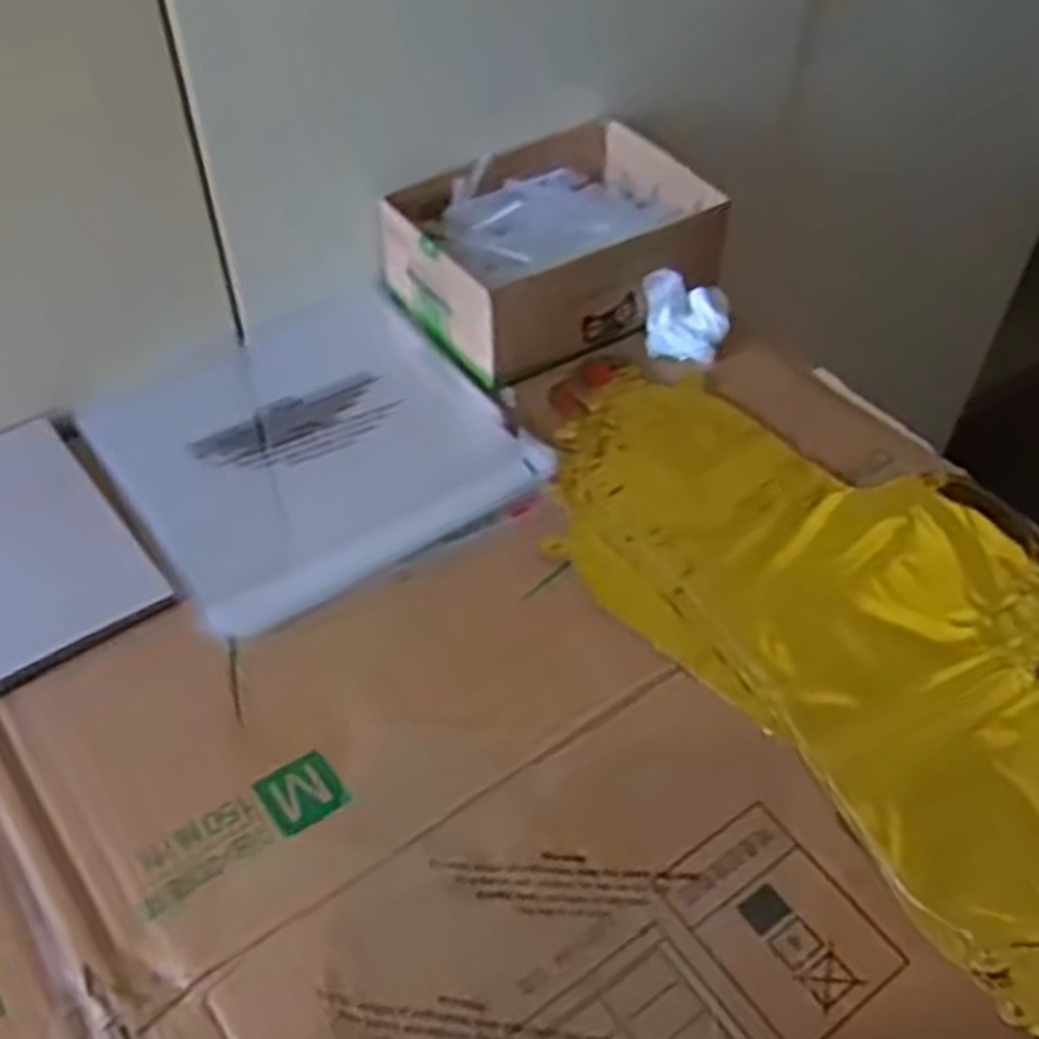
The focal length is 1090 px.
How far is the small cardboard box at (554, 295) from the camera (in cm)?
68.9
